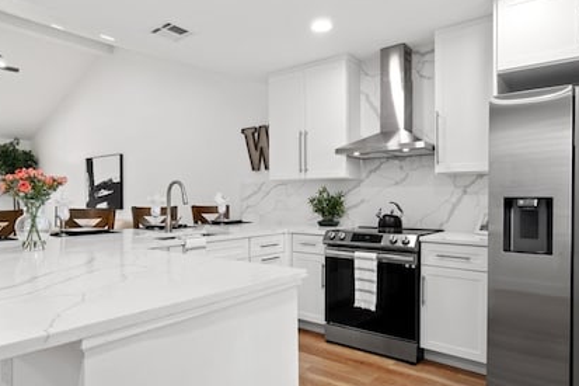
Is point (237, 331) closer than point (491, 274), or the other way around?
point (237, 331)

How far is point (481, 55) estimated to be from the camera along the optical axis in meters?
2.93

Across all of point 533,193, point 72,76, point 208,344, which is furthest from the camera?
point 72,76

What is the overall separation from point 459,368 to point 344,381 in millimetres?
838

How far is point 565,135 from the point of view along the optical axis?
220cm

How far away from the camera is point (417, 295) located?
295 centimetres

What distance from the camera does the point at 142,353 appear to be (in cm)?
107

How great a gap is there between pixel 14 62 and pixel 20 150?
2.56m

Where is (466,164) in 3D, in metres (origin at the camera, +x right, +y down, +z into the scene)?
(1.25, -0.20, 2.99)

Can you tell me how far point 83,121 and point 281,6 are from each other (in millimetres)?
5853

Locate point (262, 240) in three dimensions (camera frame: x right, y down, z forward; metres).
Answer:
(-0.22, 0.39, 3.45)

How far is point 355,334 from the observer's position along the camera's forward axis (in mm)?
3213

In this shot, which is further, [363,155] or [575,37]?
[363,155]

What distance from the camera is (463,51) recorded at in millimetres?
3004

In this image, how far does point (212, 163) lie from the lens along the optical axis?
5075 millimetres

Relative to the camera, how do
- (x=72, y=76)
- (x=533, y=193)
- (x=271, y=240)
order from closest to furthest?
(x=533, y=193), (x=271, y=240), (x=72, y=76)

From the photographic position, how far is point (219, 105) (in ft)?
16.3

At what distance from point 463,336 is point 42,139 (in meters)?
8.84

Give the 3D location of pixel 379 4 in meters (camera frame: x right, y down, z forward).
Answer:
(0.59, -1.24, 2.76)

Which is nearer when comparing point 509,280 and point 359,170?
point 509,280

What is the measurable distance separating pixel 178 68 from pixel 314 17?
308 cm

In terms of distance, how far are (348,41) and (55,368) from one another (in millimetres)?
3049

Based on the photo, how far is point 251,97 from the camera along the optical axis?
464cm
